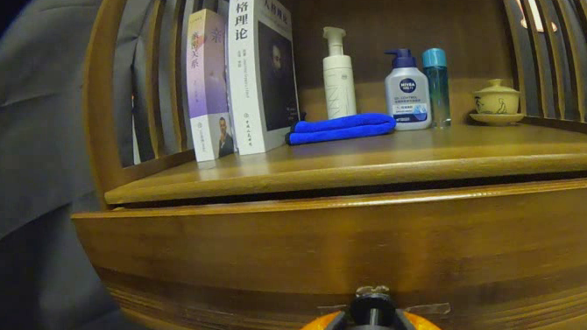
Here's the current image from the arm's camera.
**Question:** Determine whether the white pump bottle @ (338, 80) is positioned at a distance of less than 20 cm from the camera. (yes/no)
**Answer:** No

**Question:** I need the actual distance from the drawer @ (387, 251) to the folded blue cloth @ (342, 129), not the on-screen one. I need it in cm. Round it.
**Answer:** Roughly 25 cm

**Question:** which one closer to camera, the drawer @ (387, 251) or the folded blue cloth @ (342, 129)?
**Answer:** The drawer

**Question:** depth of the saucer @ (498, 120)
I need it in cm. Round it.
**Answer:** Roughly 34 cm

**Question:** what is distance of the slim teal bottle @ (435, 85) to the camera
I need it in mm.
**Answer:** Roughly 372 mm

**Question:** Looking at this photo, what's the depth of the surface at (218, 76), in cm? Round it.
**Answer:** Roughly 38 cm

